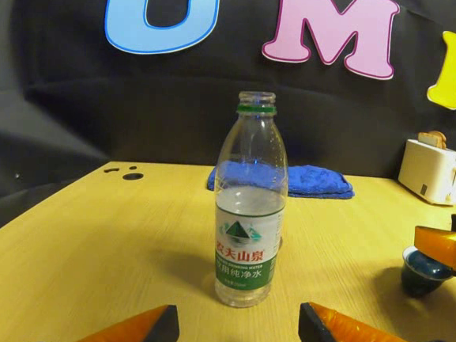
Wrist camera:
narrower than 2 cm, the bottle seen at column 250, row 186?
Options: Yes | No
No
